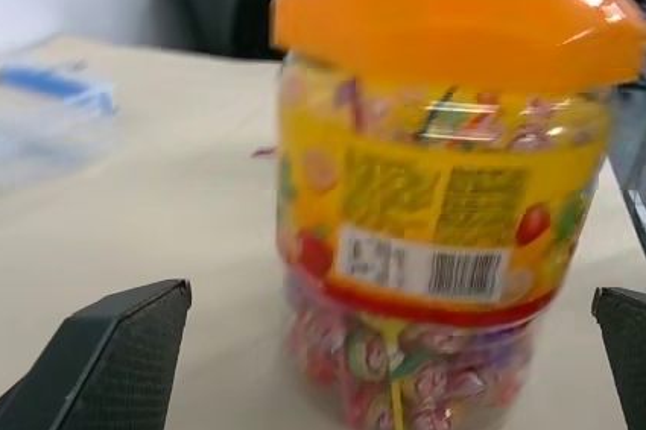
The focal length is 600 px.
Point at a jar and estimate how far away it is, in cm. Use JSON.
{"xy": [475, 208], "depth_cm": 19.1}
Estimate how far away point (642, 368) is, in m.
0.088
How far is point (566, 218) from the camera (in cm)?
20.5
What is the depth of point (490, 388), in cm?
24.6
